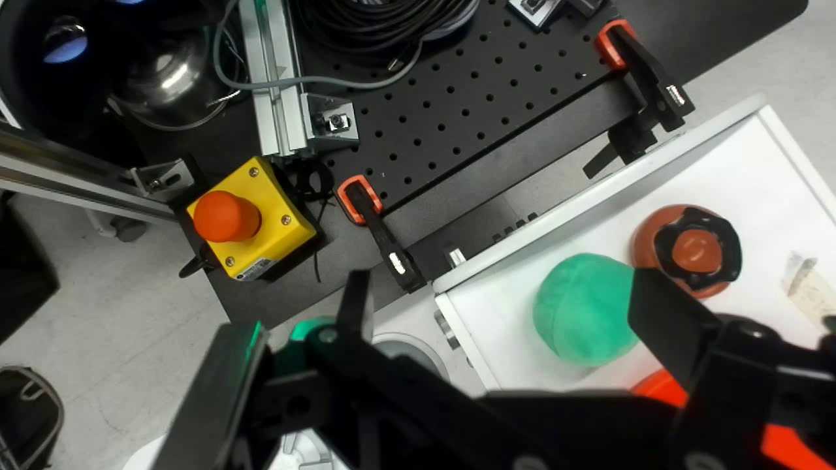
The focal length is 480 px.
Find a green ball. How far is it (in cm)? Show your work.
Position in the image: (580, 310)
Edges: (579, 254), (588, 366)
Size in the image = sqrt((588 - 579)^2 + (366 - 254)^2) = 112 px
Real size: about 6.3 cm
Distance from the camera = focal length * real size / size in the image = 480 * 6.3 / 112 = 27.0 cm
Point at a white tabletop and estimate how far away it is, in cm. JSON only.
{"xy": [765, 176], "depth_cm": 31.5}
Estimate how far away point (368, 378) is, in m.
0.09
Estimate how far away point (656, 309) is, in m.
0.15
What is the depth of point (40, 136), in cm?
33.8
